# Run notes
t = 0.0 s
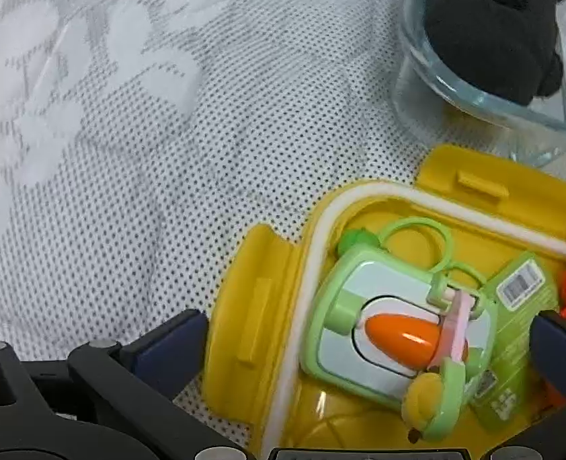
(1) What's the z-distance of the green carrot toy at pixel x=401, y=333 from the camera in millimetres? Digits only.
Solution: 131
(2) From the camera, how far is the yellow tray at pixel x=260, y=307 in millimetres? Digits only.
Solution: 137
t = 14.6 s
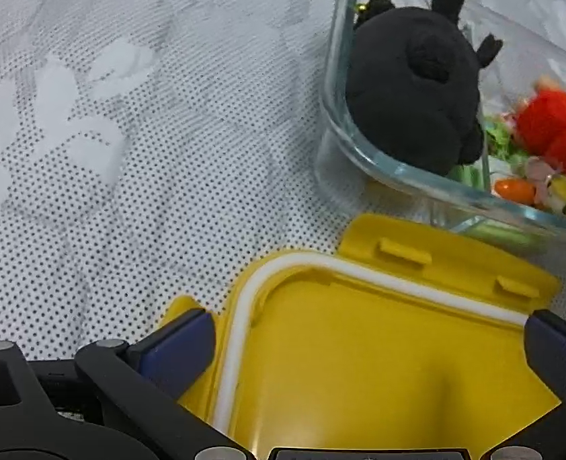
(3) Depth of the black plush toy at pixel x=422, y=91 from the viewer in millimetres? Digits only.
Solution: 189
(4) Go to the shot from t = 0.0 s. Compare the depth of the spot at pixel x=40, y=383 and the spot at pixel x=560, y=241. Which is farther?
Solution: spot at pixel x=560, y=241
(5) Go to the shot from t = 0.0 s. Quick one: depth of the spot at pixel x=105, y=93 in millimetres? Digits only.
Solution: 183
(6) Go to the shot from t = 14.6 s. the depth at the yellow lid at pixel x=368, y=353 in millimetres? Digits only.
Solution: 195
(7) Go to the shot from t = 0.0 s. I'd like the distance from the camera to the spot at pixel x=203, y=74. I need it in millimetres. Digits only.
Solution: 194
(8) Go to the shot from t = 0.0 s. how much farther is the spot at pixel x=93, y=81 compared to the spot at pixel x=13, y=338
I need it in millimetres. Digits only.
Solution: 36
